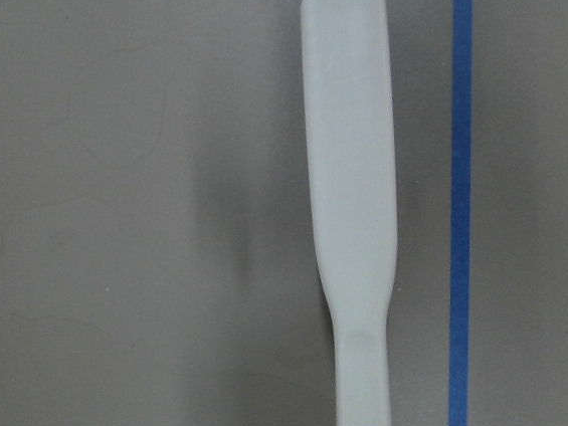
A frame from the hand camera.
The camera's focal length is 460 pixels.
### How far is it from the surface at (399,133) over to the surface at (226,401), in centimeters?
Just about 18.2 cm.

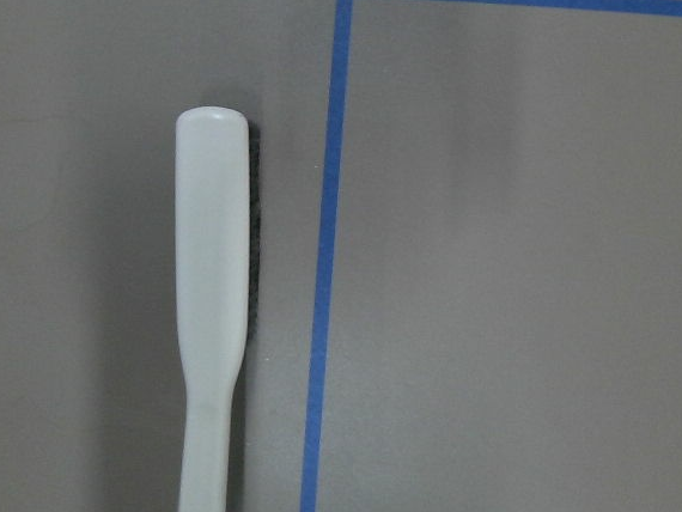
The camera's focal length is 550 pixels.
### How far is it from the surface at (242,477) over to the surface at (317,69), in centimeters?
Just about 25.9 cm.

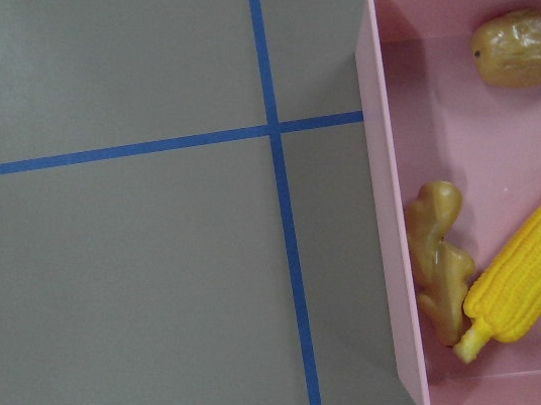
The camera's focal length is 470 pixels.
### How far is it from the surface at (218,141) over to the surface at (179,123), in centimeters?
Just about 4.0 cm.

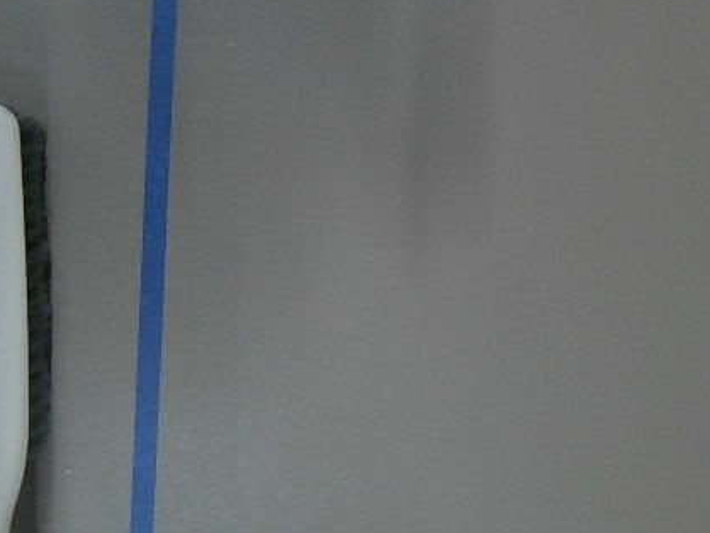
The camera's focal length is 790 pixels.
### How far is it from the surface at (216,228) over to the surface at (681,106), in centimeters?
Just about 20.9 cm.

